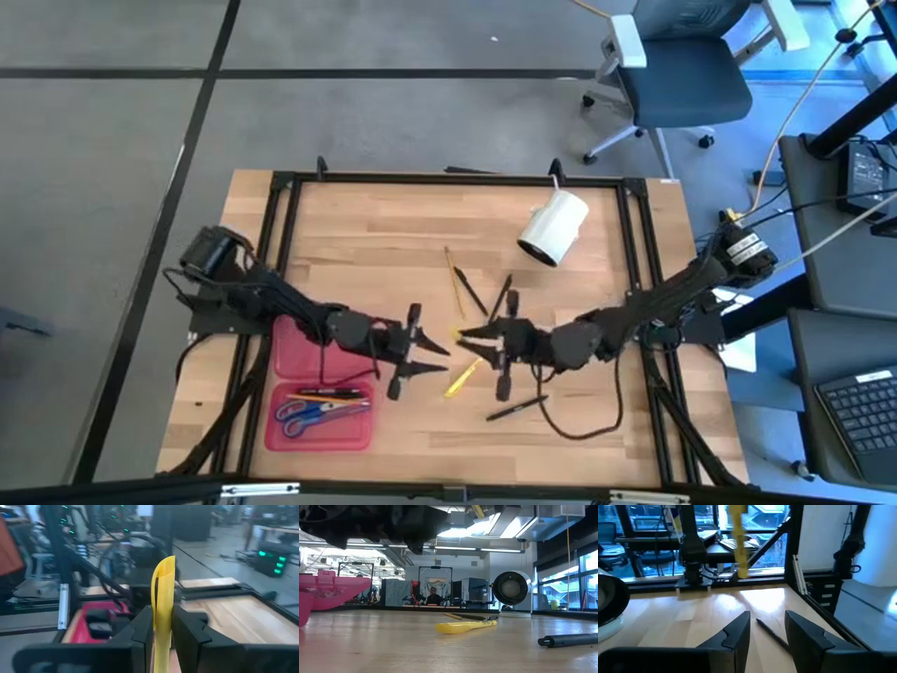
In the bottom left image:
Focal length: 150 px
Say whether the yellow pen at (162, 612) is located less than 0.1 ft from the camera that shot this. -> no
What's the depth to the surface at (64, 615)? -> Roughly 1.6 ft.
distance the yellow pen at (162, 612) and the surface at (287, 515) -> Approximately 14.3 ft.
nearer the camera? the surface at (70, 585) or the surface at (275, 585) -> The surface at (70, 585), I think.
Estimate the distance from the camera to the surface at (287, 515). -> About 10.1 ft.
Would you say the surface at (267, 583) or the surface at (24, 536) is farther from the camera? -> The surface at (267, 583) sits farther back.
